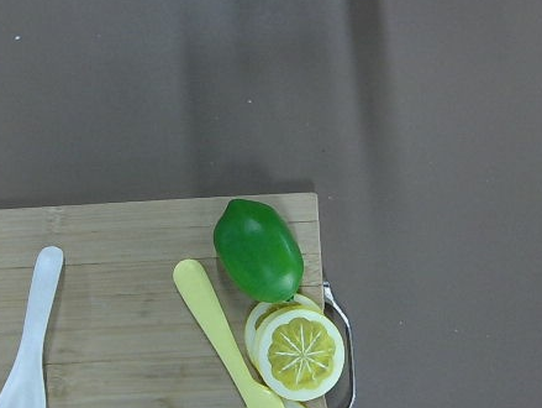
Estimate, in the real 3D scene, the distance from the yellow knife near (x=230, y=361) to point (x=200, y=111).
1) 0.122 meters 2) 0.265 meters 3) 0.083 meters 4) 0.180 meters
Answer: 4
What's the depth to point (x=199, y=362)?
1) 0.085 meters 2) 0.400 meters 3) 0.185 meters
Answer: 2
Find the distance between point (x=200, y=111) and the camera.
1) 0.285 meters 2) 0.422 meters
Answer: 2
